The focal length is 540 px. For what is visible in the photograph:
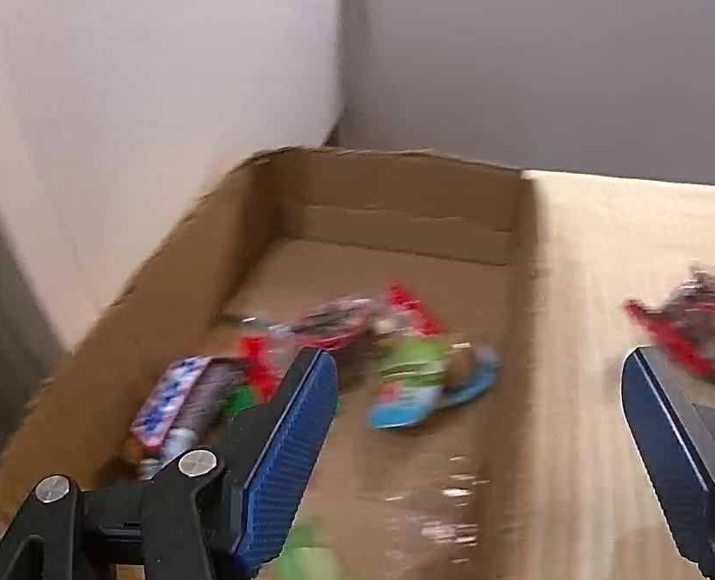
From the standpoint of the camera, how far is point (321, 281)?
30.5 centimetres

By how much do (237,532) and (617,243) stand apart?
30.6 cm

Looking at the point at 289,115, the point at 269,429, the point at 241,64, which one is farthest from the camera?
the point at 289,115

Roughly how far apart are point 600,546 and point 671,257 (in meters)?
0.20

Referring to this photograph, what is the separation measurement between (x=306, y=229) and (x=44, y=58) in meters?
0.19

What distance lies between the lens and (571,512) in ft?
0.63

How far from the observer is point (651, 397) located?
91 mm

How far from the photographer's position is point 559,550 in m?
0.18

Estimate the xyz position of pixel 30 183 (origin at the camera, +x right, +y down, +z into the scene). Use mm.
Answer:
(-164, -44, 225)

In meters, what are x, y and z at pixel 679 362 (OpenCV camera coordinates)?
(0.155, 0.040, 0.229)

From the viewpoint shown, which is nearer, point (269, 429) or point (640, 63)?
point (269, 429)

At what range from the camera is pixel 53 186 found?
24.8 cm

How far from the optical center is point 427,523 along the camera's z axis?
0.19 meters

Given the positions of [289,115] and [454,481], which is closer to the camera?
[454,481]

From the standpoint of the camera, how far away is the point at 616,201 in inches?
13.53

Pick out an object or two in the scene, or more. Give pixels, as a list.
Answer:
- open cardboard box (517, 249)

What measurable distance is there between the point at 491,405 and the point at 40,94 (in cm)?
26.5

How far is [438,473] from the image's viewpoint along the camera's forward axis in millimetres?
210
